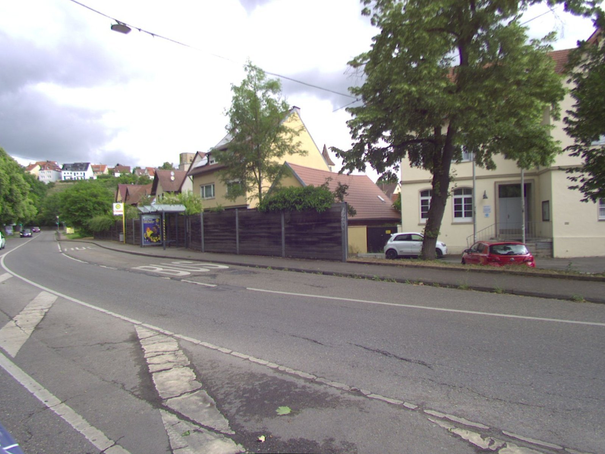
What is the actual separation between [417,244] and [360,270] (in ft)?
40.6

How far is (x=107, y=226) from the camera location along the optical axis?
126 ft

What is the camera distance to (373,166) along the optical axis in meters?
16.2

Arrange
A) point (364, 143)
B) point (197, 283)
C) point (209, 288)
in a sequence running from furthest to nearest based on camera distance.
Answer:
point (364, 143) > point (197, 283) > point (209, 288)

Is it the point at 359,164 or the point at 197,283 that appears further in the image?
the point at 359,164

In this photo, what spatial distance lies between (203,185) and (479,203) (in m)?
25.0

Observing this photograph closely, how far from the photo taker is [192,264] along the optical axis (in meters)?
15.4

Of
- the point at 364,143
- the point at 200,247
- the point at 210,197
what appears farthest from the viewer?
the point at 210,197

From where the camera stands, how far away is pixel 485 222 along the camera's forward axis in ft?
78.1

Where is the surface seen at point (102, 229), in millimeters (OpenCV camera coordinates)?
(-22052, 267, 40263)

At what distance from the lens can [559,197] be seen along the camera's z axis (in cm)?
2040

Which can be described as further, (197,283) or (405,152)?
(405,152)

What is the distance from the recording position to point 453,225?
957 inches

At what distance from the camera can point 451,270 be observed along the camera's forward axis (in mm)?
10937

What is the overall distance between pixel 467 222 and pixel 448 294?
17.4m

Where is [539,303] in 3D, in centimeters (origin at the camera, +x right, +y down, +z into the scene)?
(434, 136, 723)

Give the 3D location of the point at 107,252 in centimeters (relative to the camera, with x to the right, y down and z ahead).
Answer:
(-1368, 170, 2561)

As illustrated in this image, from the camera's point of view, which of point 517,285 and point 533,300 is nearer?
point 533,300

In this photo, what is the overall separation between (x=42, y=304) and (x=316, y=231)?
903 centimetres

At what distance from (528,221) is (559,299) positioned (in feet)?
50.3

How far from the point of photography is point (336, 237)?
44.6 ft

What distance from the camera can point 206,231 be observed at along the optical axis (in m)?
19.2

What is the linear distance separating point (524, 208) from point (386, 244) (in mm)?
8677
